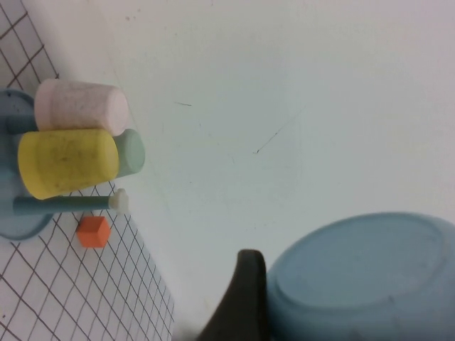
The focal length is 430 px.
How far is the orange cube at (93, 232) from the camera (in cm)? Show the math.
Actual span ~ 5.4 cm
Opposite edges: (76, 232), (109, 232)
Span in pixels = 109 - 76 = 33 px
Distance from the camera = focal length * actual span / span in pixels = 430 * 5.4 / 33 = 70.4 cm
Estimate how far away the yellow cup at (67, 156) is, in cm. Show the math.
Actual span ~ 7.2 cm
Opposite edges: (66, 130), (70, 191)
Span in pixels = sqrt((70 - 66)**2 + (191 - 130)**2) = 61 px
Distance from the camera = focal length * actual span / span in pixels = 430 * 7.2 / 61 = 50.8 cm
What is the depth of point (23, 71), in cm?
63.5
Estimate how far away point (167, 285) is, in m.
1.10
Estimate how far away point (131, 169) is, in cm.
58.8
